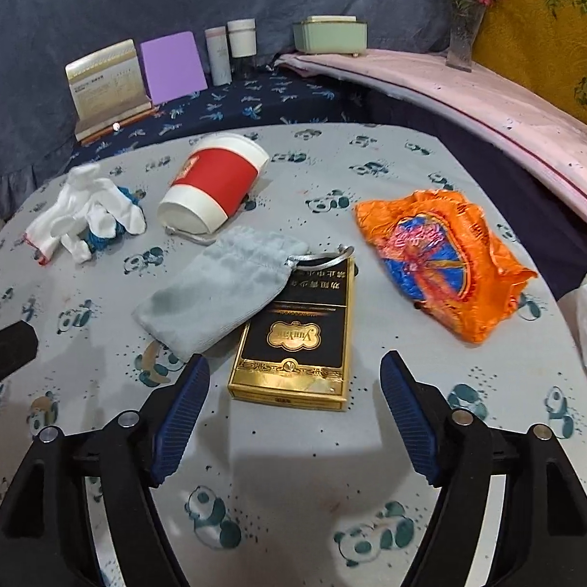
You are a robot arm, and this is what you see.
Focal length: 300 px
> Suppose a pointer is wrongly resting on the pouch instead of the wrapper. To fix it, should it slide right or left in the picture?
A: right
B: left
A
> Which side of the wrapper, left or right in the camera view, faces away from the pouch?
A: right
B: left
A
